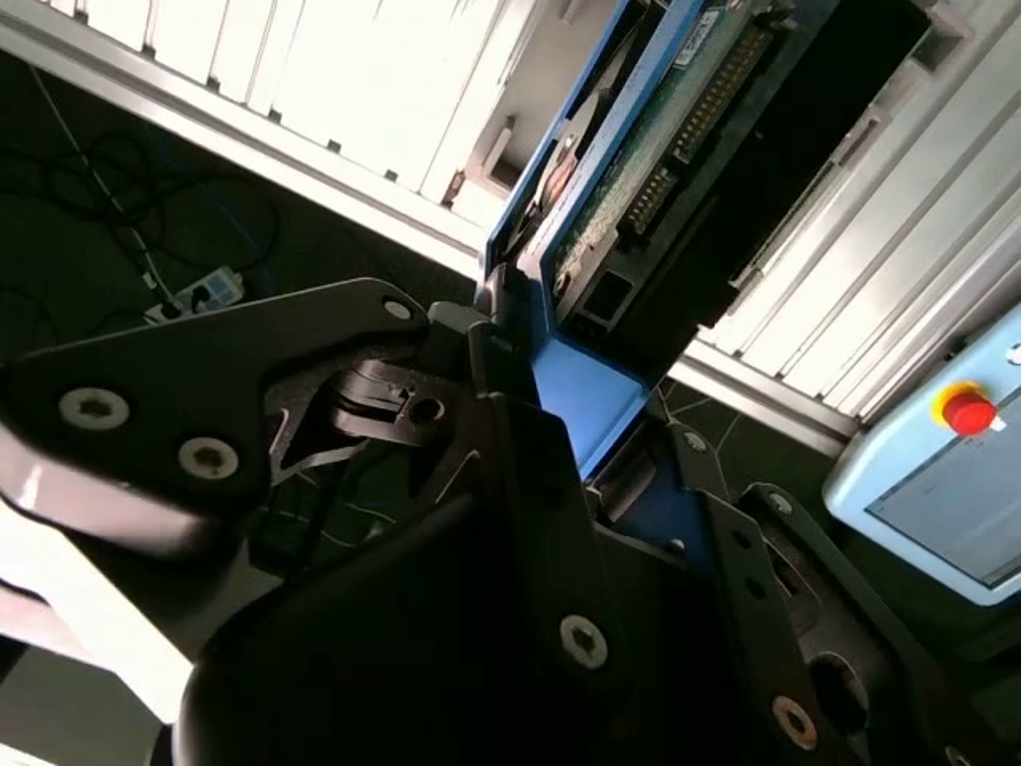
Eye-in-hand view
the red button real width: 3.0 centimetres.
depth of the red button: 42.7 centimetres.
